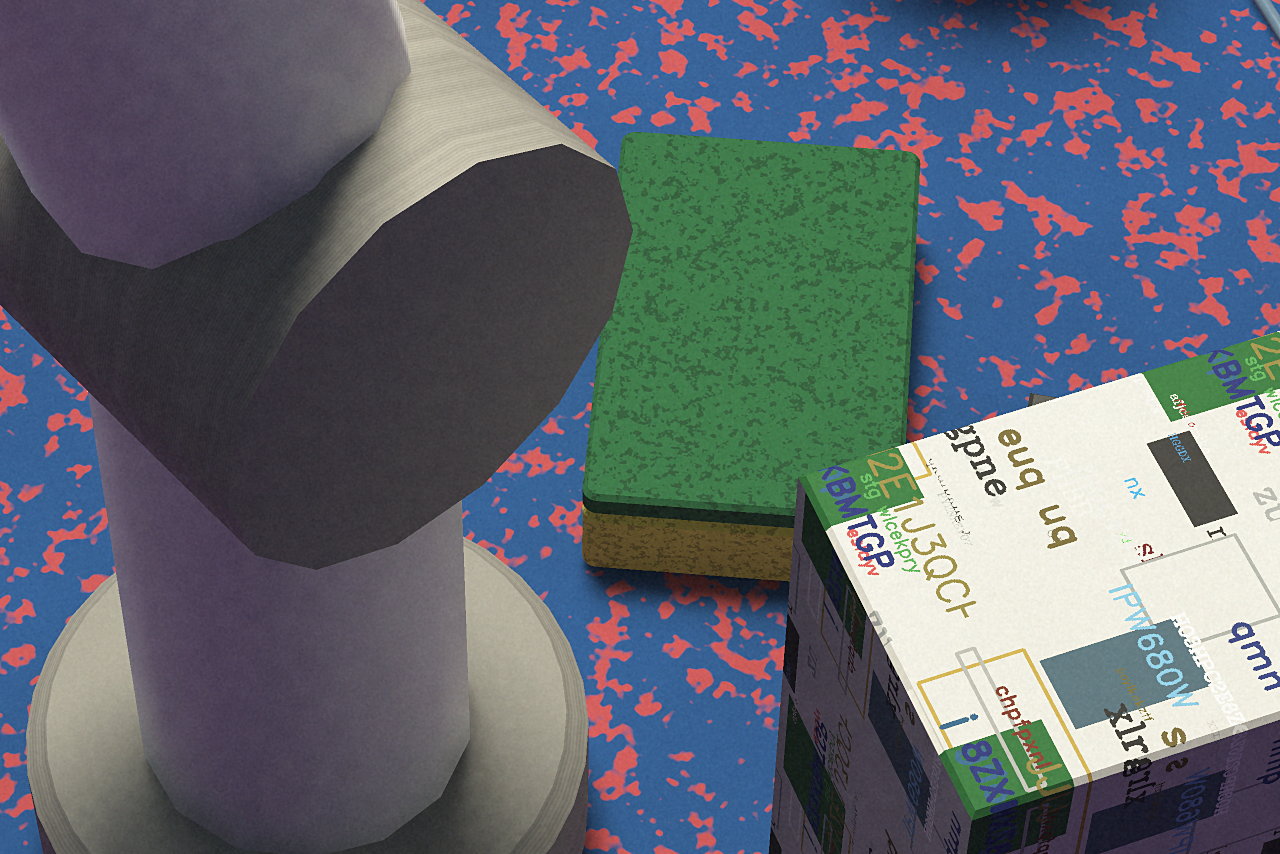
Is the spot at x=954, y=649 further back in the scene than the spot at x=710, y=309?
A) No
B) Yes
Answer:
A
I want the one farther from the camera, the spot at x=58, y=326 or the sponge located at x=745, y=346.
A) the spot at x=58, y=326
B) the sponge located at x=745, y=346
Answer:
B
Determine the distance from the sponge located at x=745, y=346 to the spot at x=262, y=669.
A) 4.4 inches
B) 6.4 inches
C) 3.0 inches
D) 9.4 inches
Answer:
B
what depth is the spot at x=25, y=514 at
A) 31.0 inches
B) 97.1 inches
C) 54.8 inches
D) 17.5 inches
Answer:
A
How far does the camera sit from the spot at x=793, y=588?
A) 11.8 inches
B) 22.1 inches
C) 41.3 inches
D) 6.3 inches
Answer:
B
